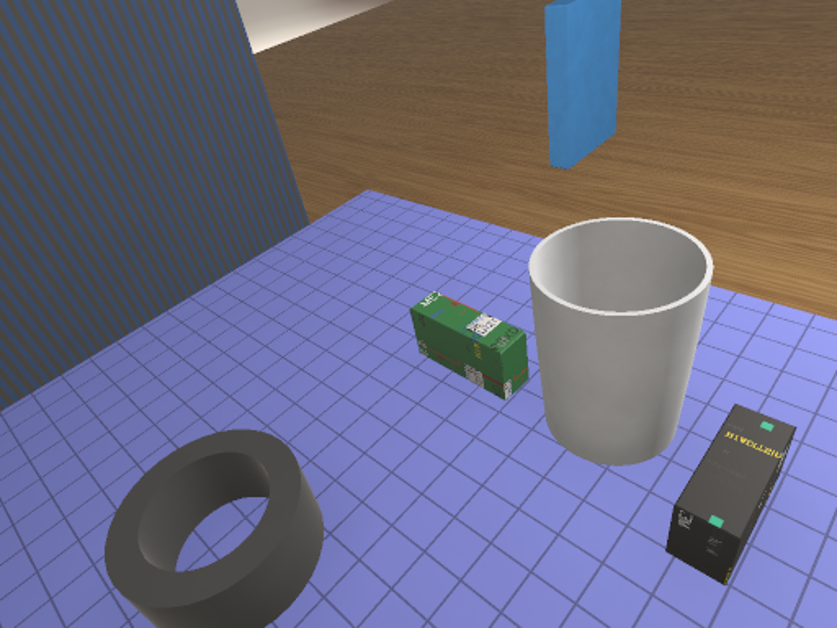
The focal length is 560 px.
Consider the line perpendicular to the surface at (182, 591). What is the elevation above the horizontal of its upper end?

about 90 deg

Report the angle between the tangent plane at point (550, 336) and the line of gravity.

about 2 deg

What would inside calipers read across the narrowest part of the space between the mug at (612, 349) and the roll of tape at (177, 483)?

about 16 cm

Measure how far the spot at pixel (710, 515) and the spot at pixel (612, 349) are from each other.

about 9 cm

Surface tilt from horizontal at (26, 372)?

about 90 deg

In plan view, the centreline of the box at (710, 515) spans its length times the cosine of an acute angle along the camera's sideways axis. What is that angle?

about 48 deg

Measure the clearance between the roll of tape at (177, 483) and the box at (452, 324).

about 14 cm

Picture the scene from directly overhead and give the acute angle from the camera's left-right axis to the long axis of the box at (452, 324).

about 45 deg

